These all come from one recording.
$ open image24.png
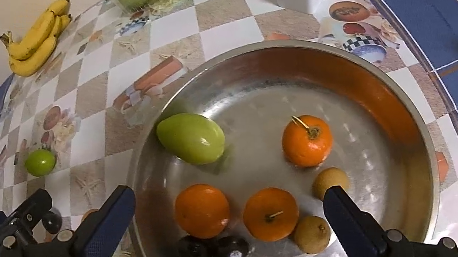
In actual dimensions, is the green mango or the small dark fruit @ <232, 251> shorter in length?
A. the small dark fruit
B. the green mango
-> A.
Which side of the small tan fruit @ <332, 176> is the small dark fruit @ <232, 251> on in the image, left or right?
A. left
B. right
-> A.
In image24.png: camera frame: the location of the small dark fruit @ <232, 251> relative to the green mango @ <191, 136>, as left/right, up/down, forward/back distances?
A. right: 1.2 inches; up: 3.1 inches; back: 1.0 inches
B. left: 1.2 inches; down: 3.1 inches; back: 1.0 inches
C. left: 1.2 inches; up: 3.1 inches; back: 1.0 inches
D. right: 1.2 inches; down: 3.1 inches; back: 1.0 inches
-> D.
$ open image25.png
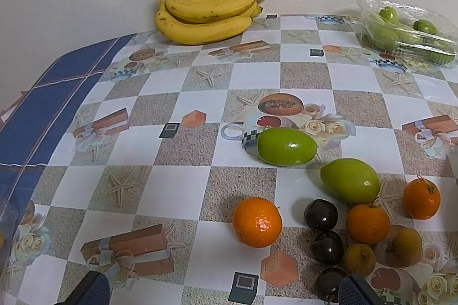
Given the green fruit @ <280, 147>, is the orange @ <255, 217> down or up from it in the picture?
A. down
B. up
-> A.
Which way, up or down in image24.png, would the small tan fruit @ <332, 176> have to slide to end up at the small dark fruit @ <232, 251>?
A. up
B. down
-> B.
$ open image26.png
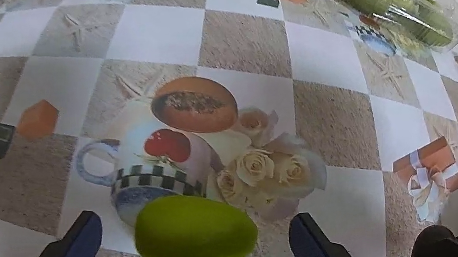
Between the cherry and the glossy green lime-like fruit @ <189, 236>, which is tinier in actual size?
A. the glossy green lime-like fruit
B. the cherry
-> B.
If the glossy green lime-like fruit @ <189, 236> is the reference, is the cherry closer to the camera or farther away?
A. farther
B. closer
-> A.
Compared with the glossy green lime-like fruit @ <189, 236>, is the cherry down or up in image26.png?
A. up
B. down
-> A.
